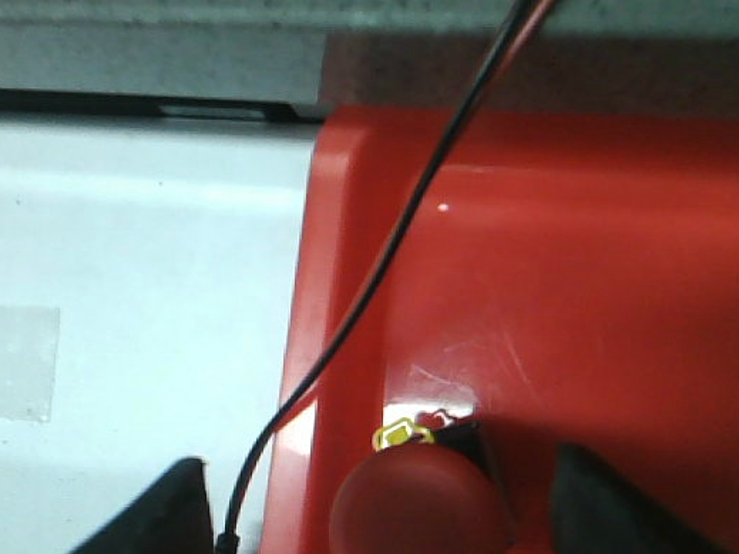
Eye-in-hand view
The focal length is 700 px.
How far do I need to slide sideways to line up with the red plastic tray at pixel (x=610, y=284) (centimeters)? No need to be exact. 7 cm right
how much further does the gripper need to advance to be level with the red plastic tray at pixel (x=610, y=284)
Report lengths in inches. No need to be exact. 4 in
